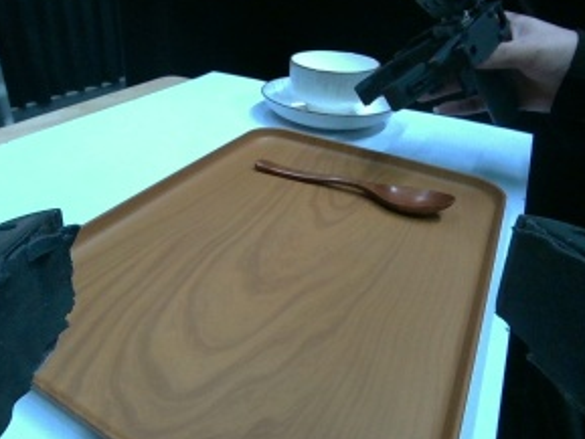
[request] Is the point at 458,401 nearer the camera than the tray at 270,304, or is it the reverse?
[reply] point at 458,401
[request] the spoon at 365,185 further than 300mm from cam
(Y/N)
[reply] Y
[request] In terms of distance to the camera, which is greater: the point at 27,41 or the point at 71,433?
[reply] point at 27,41
